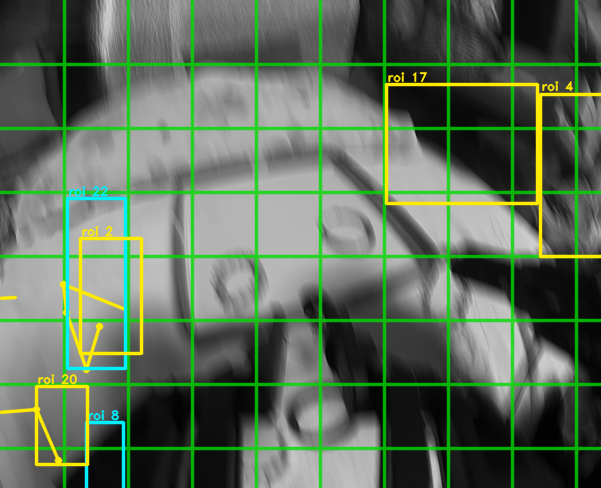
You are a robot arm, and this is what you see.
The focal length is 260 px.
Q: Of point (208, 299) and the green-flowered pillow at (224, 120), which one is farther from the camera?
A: the green-flowered pillow at (224, 120)
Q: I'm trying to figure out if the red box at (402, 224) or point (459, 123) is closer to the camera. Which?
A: the red box at (402, 224)
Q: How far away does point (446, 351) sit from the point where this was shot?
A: 201 millimetres
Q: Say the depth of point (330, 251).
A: 282 millimetres
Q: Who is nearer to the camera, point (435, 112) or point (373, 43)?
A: point (373, 43)
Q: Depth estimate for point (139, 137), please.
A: 330 millimetres
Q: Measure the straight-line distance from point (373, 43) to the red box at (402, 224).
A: 715 millimetres
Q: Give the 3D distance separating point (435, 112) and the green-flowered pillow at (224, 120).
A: 948 millimetres
